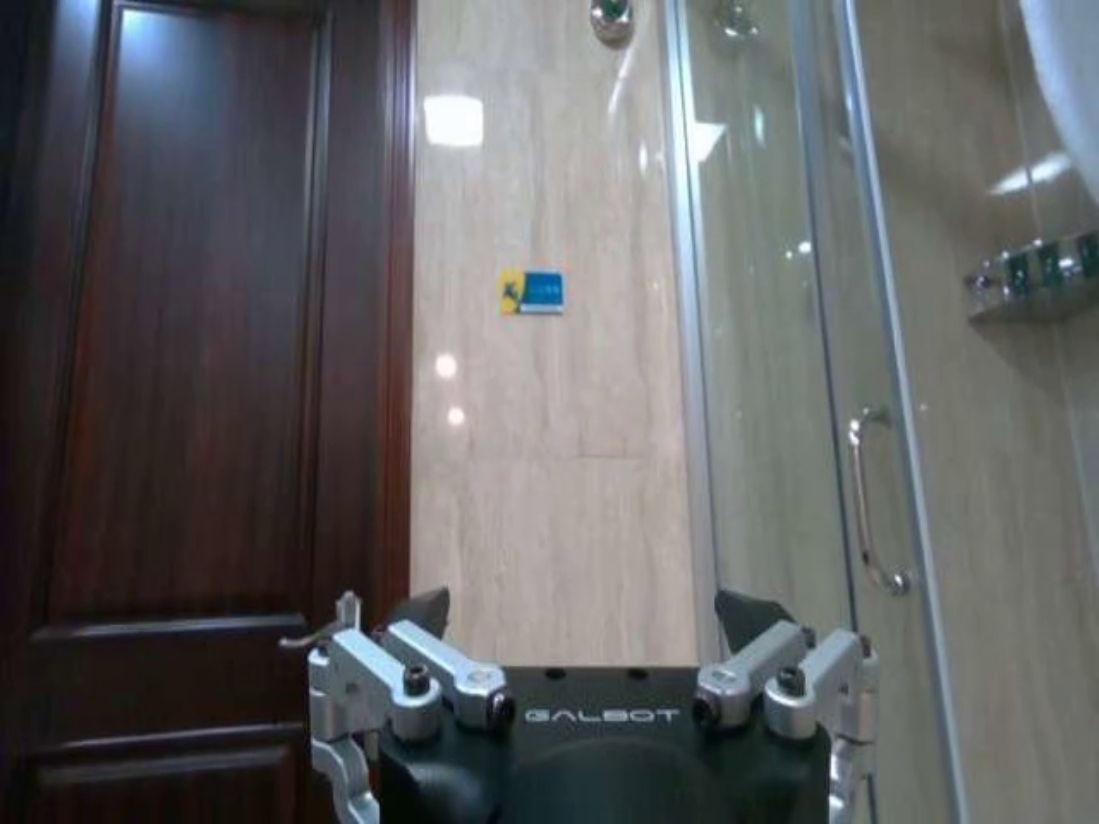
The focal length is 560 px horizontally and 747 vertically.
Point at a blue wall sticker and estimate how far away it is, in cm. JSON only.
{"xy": [533, 292], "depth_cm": 104.9}
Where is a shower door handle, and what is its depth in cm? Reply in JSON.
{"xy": [862, 500], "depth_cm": 61.7}
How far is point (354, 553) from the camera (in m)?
1.01
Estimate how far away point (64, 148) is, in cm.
104.4
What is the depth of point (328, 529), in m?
1.01
